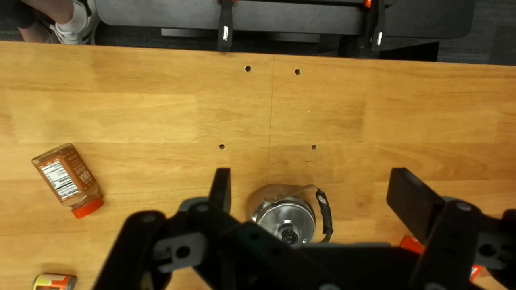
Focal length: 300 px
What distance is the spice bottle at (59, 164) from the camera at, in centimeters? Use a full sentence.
The camera sees the spice bottle at (59, 164) at a depth of 42.3 centimeters.
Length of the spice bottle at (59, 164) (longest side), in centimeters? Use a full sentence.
Along its longest axis, the spice bottle at (59, 164) measures 11.1 centimeters.
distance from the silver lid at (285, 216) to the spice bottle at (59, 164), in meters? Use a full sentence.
Measured in 3D, the distance from the silver lid at (285, 216) to the spice bottle at (59, 164) is 0.335 meters.
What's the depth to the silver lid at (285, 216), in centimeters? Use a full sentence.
Measured from the camera, the silver lid at (285, 216) is 44.6 centimeters away.
